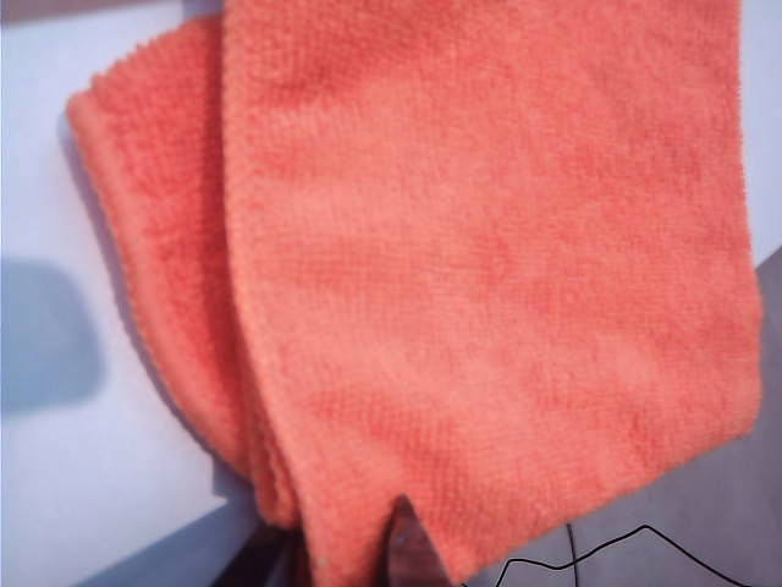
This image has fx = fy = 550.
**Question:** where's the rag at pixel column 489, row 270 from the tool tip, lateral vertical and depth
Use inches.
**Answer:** Right by 1.1 in, then up by 0.9 in, then forward by 2.0 in

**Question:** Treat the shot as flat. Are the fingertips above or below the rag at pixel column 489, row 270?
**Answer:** Below

